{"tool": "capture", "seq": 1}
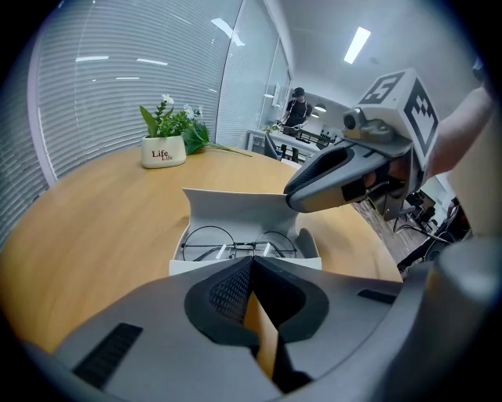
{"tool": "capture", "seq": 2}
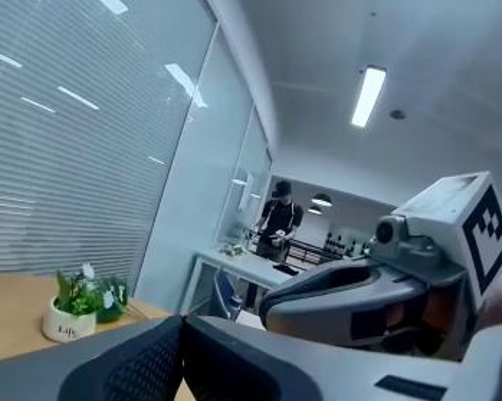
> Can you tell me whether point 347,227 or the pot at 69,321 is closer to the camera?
the pot at 69,321
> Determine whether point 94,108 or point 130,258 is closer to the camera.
point 94,108
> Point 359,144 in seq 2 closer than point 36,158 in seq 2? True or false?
false
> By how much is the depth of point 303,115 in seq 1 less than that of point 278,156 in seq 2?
240 centimeters
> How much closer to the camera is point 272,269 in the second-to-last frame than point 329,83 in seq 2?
338 centimeters
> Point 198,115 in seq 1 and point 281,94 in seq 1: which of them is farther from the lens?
point 281,94 in seq 1
